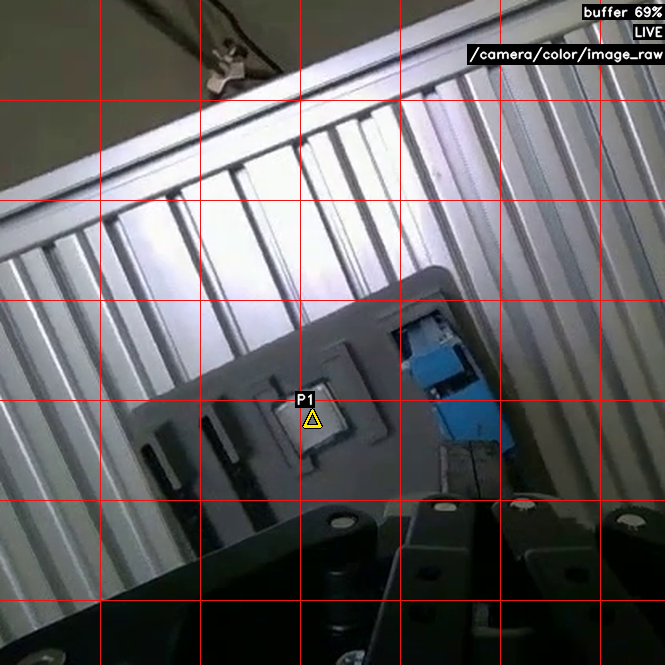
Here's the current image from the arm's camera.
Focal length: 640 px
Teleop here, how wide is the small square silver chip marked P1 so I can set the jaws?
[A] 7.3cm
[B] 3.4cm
B
